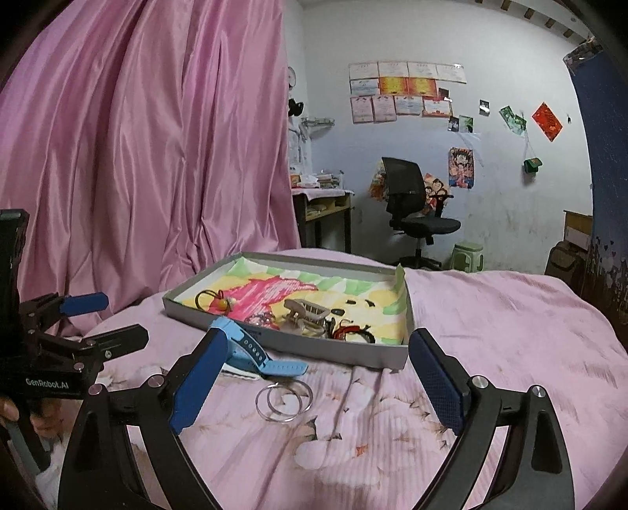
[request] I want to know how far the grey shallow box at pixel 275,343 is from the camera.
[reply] Roughly 10.5 in from the viewpoint.
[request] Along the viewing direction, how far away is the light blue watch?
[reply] The light blue watch sits about 9.2 in away.
